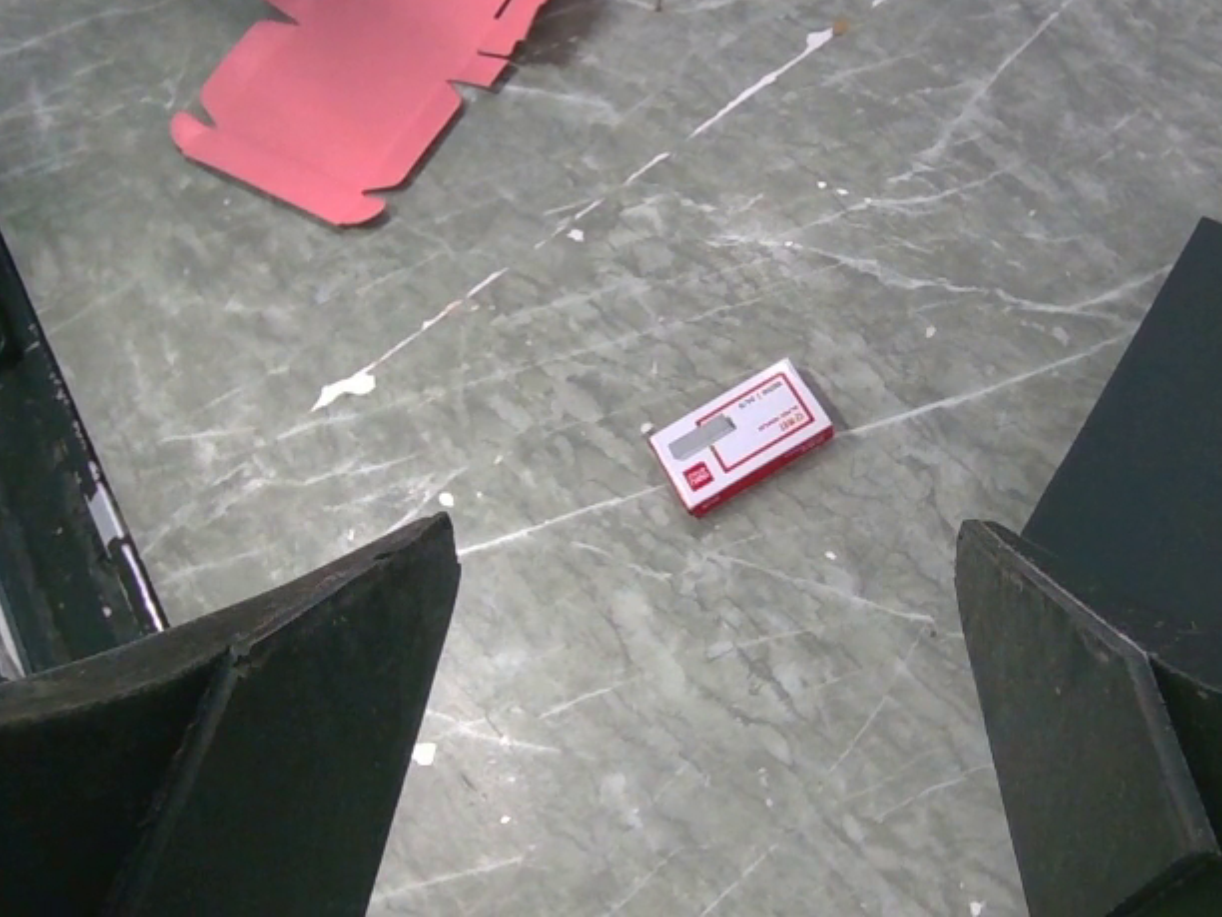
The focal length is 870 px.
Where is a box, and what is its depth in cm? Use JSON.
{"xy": [737, 438], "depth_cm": 35.9}
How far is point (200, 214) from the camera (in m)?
0.472
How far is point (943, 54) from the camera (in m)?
0.431
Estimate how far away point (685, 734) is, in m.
0.334
